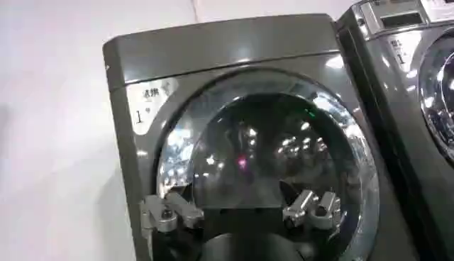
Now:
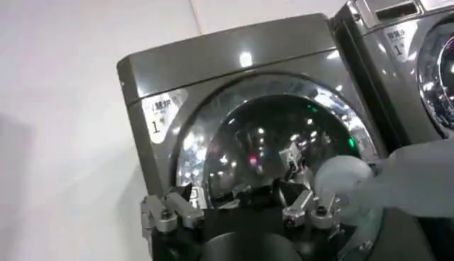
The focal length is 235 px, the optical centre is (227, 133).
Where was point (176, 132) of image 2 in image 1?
[161, 124]
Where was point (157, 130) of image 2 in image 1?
[140, 121]
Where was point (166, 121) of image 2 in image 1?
[151, 111]
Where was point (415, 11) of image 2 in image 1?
[420, 22]
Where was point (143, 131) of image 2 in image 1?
[126, 121]
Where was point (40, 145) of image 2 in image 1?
[17, 131]
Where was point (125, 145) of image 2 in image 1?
[106, 140]
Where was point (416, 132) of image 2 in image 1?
[414, 146]
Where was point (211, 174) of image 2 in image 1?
[196, 175]
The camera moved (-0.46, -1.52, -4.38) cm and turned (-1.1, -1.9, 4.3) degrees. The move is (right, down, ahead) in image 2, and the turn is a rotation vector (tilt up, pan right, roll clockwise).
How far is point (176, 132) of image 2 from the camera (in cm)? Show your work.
In image 1: (161, 124)
Lens distortion: small
Without the rotation = (161, 124) rotated by (1.1, 1.9, -4.3) degrees = (169, 124)
Parallax in y = 124 - 132 = -8 px, too small to triangulate
Estimated depth ≈ 53.5 cm
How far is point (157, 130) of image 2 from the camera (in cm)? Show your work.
In image 1: (140, 121)
Lens distortion: small
Without the rotation = (140, 121) rotated by (1.1, 1.9, -4.3) degrees = (148, 123)
Parallax in x = 148 - 157 = -9 px, too small to triangulate
Estimated depth ≈ 52.7 cm
